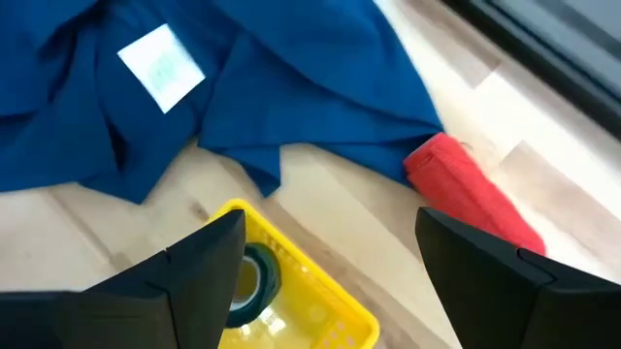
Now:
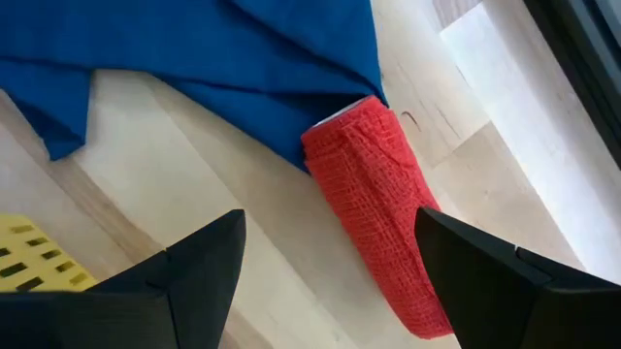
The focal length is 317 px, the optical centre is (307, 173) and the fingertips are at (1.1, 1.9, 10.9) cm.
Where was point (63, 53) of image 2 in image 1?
[265, 137]
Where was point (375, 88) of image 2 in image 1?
[440, 128]
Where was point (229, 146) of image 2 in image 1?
[359, 179]
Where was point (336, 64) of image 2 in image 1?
[412, 120]
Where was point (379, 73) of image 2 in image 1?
[440, 119]
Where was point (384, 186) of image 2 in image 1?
[462, 177]
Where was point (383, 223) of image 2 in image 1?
[466, 200]
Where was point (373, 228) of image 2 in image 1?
[460, 204]
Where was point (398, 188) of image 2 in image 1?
[470, 177]
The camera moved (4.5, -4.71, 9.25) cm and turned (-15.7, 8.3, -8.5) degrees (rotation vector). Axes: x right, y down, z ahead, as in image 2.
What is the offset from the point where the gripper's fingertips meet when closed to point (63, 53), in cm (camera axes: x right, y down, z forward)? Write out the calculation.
In image 1: (265, 137)
Lens distortion: small
Without the rotation = (265, 137) rotated by (15.7, -8.3, 8.5) degrees = (225, 31)
Shift in x = 225 - 63 = 162 px
Pixels from centre = 225 - 307 = -82 px
Depth = (focal length * move right - pixels from centre * move ahead) / shift = (317 * 4.5 - (-82) * 9.25) / 162 = (1426.5 - (-758.5)) / 162 = 2185 / 162 = 13.5 cm
Right of the camera = (x - centre x) * depth / focal length = (63 - 307) * 13.5 / 317 = -10.4 cm
Down from the camera = (y - centre y) * depth / focal length = (53 - 173) * 13.5 / 317 = -5.1 cm
Offset = (right, down, depth) - fingertips = (-10.4, -5.1, 13.5) - (1.1, 1.9, 10.9) = (-11.5, -7.0, 2.6) cm
If I closed now, would that point be between the fingertips? no
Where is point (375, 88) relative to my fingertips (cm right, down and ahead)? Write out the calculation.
In image 1: (440, 128)
Lens distortion: small
Without the rotation = (440, 128) rotated by (15.7, -8.3, 8.5) degrees = (408, 56)
Shift in x = 408 - 375 = 33 px
Pixels from centre = 408 - 307 = 101 px
Depth = (focal length * move right - pixels from centre * move ahead) / shift = (317 * 4.5 - 101 * 9.25) / 33 = (1426.5 - 934.25) / 33 = 492.25 / 33 = 14.9 cm
Right of the camera = (x - centre x) * depth / focal length = (375 - 307) * 14.9 / 317 = 3.2 cm
Down from the camera = (y - centre y) * depth / focal length = (88 - 173) * 14.9 / 317 = -4.0 cm
Offset = (right, down, depth) - fingertips = (3.2, -4.0, 14.9) - (1.1, 1.9, 10.9) = (2.1, -5.9, 4.0) cm
If I closed now, would that point be between the fingertips? no
